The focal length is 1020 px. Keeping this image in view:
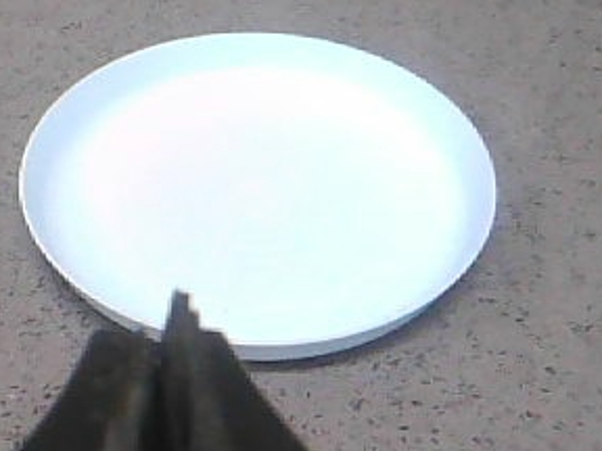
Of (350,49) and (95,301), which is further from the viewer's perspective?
(350,49)

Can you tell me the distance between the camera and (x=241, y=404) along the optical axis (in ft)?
0.32

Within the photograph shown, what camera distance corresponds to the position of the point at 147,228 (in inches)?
15.82

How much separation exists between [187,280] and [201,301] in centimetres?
1.2

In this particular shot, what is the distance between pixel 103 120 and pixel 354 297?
0.14m

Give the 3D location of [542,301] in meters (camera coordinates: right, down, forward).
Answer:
(0.086, 0.027, 0.388)

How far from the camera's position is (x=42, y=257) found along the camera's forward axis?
38.9 centimetres

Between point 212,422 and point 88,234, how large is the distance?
310 mm

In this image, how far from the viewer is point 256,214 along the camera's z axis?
413 millimetres

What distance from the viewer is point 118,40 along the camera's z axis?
0.50 m

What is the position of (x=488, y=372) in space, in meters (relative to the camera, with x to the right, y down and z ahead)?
(0.062, 0.049, 0.363)

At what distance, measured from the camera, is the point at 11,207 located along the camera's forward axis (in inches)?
16.05

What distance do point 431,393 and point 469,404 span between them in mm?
12

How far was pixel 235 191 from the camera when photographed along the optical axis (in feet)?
1.39

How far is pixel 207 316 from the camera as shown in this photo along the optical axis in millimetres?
371

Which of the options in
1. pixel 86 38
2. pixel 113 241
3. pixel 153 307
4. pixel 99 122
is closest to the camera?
pixel 153 307

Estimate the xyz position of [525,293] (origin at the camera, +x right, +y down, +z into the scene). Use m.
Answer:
(0.080, 0.024, 0.390)

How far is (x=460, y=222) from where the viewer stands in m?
0.40

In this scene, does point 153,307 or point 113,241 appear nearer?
point 153,307

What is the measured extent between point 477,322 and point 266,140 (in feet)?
0.41

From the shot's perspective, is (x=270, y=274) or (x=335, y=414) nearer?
(x=335, y=414)

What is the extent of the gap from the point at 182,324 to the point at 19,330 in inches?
10.27

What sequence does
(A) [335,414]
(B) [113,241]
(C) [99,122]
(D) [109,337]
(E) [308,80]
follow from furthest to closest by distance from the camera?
(E) [308,80], (C) [99,122], (B) [113,241], (A) [335,414], (D) [109,337]
